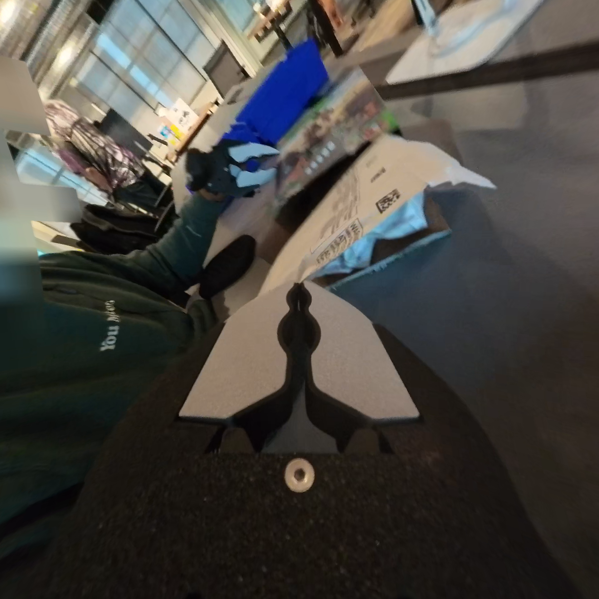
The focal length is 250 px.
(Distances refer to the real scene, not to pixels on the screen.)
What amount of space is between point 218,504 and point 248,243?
0.56m

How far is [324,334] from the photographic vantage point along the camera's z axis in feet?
0.30

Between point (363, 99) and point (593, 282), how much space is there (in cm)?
34.6

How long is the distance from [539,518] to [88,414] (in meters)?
0.48

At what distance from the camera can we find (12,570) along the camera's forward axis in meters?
0.25

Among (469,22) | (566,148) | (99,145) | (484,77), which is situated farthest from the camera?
(99,145)

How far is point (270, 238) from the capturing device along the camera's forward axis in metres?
0.42

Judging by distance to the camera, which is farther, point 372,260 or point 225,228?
point 225,228

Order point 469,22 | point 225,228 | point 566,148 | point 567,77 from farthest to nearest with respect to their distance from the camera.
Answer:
point 225,228 > point 469,22 > point 567,77 > point 566,148

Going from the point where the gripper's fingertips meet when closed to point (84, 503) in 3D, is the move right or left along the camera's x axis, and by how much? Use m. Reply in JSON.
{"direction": "left", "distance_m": 0.042}

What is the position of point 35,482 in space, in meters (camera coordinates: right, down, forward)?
(-0.301, 0.208, 0.286)

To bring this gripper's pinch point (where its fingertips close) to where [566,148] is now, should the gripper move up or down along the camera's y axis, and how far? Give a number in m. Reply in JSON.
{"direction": "up", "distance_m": 0.139}

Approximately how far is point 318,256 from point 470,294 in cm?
16.6

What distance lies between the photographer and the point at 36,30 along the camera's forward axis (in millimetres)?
3928

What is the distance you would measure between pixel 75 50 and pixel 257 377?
7.90 m

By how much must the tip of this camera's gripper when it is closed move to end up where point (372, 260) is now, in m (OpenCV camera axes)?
(0.095, -0.043, 0.182)

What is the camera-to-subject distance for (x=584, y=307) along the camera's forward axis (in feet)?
0.61

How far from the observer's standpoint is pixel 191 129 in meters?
2.67

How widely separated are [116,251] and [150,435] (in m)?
1.62

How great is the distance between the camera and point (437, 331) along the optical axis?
0.24 metres

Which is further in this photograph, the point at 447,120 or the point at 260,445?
the point at 447,120

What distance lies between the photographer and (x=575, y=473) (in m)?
0.15

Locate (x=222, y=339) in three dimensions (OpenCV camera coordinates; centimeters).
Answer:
(-2.7, 1.4, 8.8)

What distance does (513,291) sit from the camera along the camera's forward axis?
0.718 ft

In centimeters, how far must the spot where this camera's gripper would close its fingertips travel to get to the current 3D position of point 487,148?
32.4

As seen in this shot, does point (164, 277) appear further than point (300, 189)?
Yes

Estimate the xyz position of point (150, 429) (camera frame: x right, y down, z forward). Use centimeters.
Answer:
(-3.6, 3.2, 6.1)
